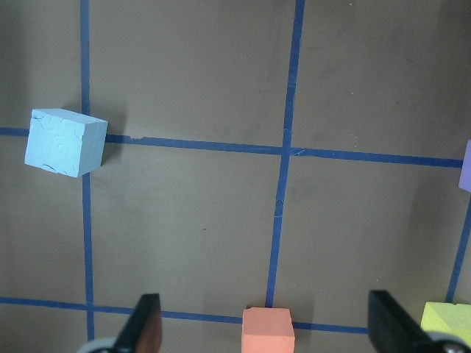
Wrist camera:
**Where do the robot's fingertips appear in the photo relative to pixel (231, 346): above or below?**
above

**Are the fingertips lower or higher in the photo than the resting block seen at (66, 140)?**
lower

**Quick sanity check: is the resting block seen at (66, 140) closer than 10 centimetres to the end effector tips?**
no

